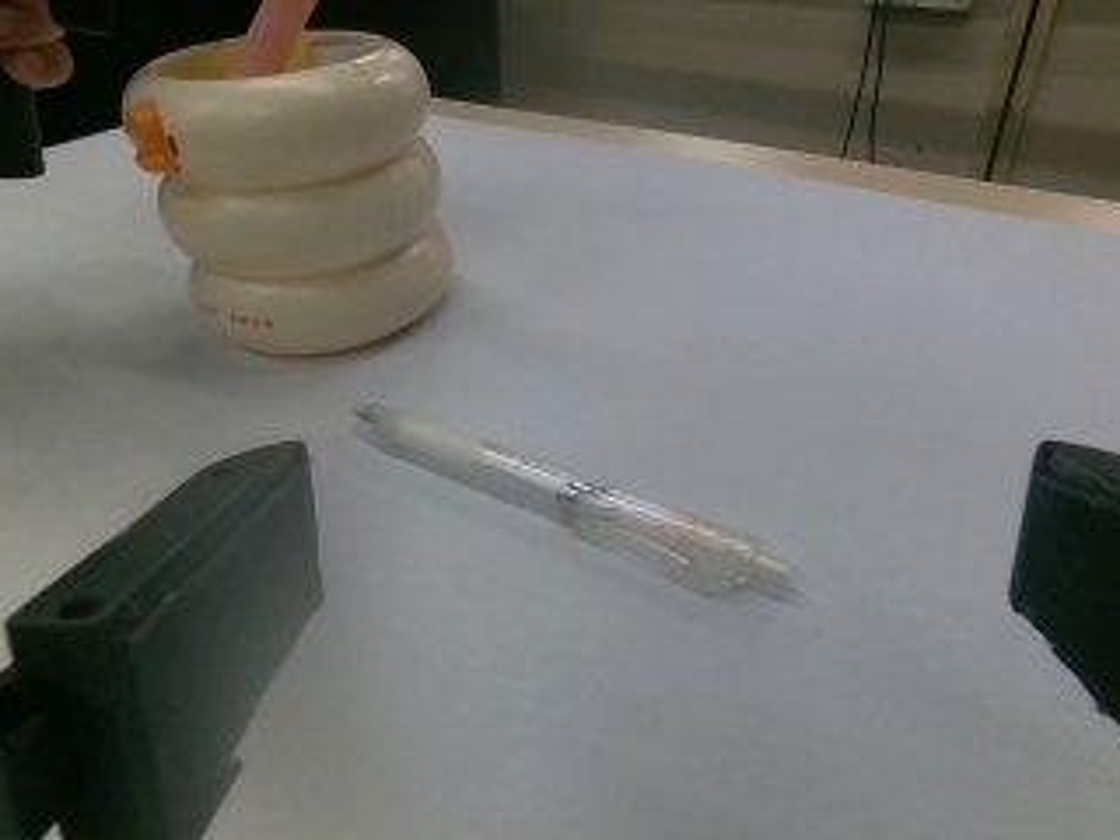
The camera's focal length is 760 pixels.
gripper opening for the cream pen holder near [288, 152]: 9 centimetres
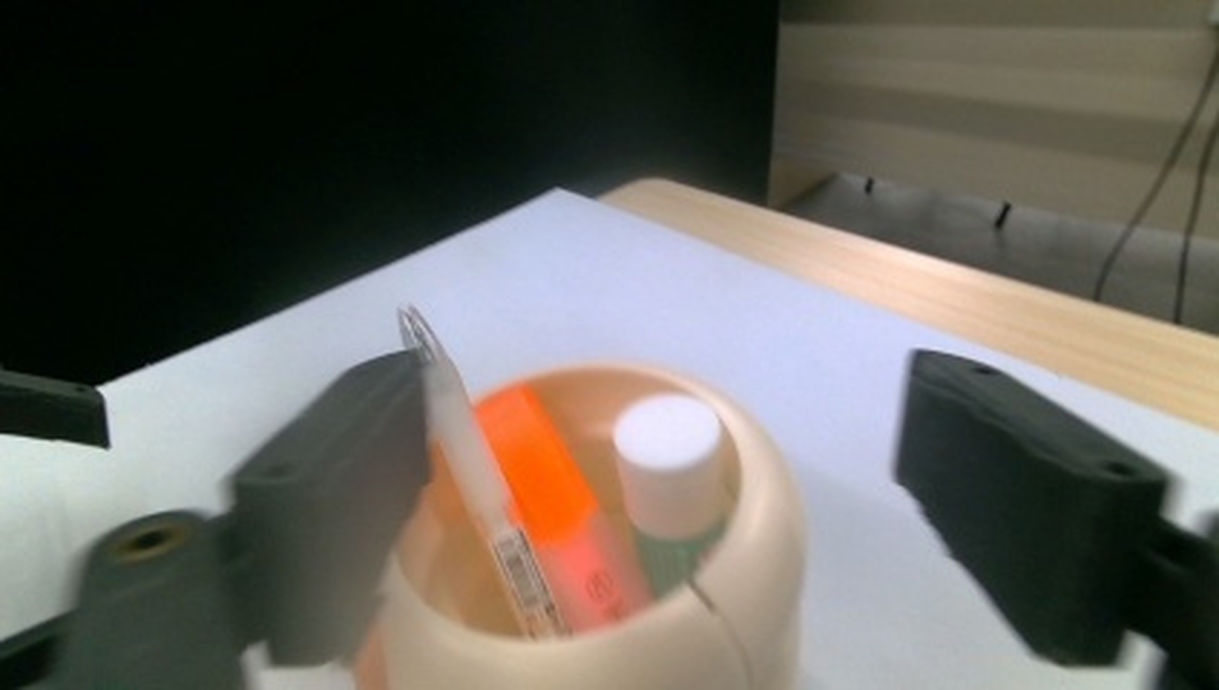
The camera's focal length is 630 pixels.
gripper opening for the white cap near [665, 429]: 2 centimetres
